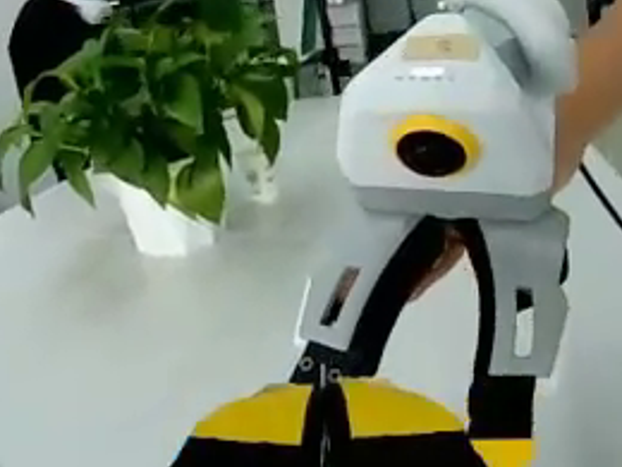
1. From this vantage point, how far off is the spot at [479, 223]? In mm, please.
Around 179 mm.
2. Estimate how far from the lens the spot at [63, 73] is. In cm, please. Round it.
Around 57 cm.
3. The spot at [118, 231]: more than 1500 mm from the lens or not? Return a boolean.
False
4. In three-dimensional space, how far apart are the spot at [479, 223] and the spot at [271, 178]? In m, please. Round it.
Straight line: 0.62 m.
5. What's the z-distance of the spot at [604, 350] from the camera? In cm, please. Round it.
Its depth is about 34 cm.
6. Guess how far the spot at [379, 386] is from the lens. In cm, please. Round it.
It's roughly 11 cm from the lens.
